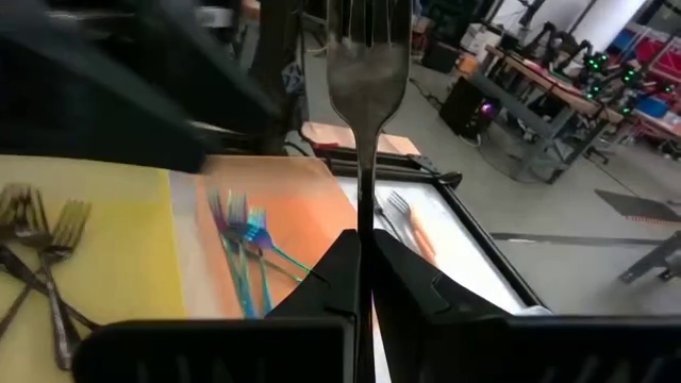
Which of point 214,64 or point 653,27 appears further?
point 653,27

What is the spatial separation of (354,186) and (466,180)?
97.92 inches

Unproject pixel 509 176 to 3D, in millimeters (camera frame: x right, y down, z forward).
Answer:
(1623, -122, 3285)

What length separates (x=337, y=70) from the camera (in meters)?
0.101

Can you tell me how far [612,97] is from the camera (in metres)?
3.120

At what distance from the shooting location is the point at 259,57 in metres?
0.445

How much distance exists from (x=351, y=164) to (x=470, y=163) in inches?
110.90

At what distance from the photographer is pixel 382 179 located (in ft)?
2.214

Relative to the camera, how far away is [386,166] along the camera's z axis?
0.714 m

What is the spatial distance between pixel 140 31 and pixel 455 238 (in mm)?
576

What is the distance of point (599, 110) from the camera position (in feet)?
9.674

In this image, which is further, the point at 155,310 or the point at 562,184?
the point at 562,184

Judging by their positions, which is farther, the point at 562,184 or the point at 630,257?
the point at 562,184

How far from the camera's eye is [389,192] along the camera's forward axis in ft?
2.131

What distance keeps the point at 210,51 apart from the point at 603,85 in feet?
12.907

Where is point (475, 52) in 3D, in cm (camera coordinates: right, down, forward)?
(177.2, -176.2, 447.2)

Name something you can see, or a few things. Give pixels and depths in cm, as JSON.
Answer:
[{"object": "narrow stem", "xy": [365, 213], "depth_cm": 10.4}]

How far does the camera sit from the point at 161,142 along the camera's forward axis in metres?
0.093
